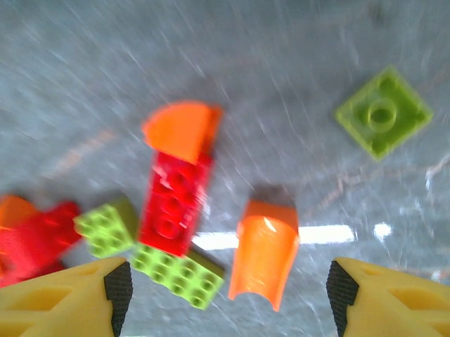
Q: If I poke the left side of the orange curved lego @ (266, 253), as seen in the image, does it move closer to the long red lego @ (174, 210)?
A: no
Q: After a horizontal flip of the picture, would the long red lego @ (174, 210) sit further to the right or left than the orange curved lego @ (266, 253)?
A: right
